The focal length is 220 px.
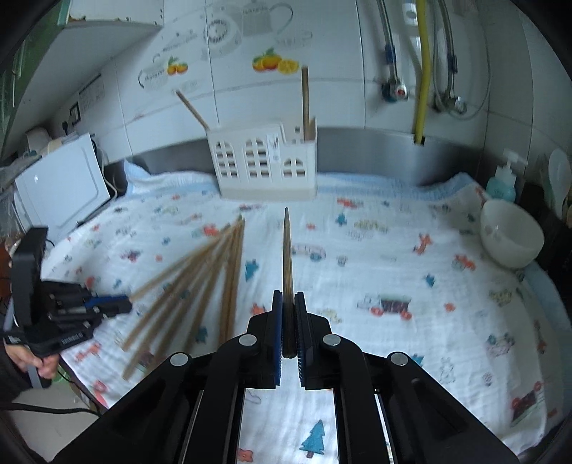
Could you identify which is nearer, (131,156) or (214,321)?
(214,321)

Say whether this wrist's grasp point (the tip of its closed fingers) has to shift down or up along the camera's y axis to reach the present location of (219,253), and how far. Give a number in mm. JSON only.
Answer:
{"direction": "up", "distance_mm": 23}

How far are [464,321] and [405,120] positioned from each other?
1.337ft

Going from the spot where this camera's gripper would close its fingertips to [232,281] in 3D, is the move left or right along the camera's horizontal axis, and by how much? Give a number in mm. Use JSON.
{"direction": "left", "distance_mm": 60}

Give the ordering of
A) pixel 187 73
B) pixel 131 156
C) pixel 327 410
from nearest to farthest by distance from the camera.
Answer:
pixel 327 410 < pixel 187 73 < pixel 131 156

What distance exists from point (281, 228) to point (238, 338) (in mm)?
251

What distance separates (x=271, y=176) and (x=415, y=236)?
0.827ft

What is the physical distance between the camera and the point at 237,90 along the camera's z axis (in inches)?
15.51

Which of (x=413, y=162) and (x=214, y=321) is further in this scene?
(x=413, y=162)

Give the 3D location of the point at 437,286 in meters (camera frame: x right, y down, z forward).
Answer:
(0.176, 0.051, 0.206)

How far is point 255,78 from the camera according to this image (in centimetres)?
37.2

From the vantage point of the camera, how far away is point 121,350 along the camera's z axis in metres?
0.169

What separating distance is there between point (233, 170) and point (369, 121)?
29.9cm

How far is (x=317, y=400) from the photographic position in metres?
0.137

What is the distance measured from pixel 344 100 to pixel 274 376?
477mm

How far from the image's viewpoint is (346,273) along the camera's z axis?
24.1 centimetres

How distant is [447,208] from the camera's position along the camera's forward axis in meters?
0.332

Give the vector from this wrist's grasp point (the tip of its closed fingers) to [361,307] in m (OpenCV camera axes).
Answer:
(0.074, 0.028, 0.074)

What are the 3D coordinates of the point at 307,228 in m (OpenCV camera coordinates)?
(0.032, -0.021, 0.317)

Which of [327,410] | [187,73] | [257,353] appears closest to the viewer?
[257,353]

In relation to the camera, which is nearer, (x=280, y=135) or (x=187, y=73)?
(x=280, y=135)

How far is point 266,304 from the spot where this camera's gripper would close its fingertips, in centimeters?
9.4

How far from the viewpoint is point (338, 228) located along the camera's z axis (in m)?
0.310

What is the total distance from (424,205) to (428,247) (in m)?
0.130

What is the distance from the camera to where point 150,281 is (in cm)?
25.4

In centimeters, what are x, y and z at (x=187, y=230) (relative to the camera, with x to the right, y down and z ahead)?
(-16.2, -2.1, 34.3)

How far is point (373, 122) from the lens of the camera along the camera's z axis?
1.282 ft
